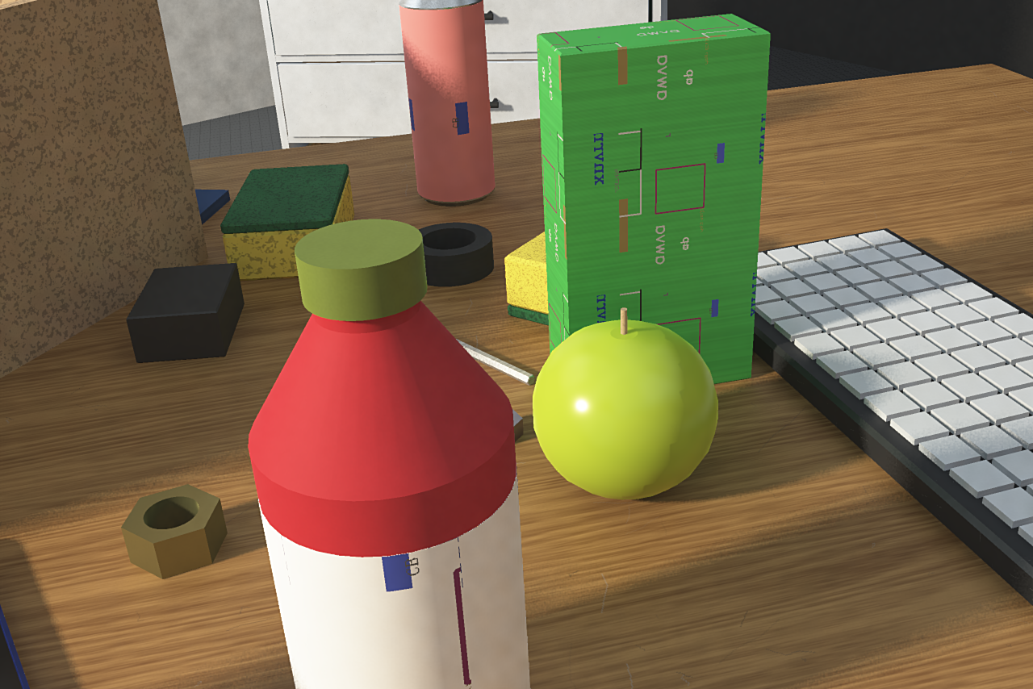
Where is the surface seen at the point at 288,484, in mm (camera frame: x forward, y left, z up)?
(259, 54, -33)

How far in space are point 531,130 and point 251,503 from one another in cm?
50.3

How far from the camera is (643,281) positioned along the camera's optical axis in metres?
0.48

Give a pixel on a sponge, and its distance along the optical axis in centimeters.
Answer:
(282, 216), 63.4 centimeters

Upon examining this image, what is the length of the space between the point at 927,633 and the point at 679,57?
233 millimetres

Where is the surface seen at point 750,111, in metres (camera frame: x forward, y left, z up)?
(0.455, -0.096, 0.096)

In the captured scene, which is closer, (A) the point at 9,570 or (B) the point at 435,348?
(B) the point at 435,348

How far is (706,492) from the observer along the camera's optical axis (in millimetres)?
440

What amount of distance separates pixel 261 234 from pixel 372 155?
0.748ft

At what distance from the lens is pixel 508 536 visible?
28.3 centimetres

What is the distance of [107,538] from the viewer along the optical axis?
434mm

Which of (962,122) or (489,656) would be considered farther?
(962,122)

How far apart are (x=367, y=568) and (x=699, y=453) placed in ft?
0.61

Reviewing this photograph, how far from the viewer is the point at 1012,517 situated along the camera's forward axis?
389 mm

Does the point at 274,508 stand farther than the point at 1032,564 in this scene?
No

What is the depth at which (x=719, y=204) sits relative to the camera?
47.1cm

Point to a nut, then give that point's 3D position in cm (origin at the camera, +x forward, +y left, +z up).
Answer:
[179, 541], at (40.6, 12.4, -7.3)

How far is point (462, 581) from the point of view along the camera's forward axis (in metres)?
0.27

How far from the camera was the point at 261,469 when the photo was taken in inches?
10.45
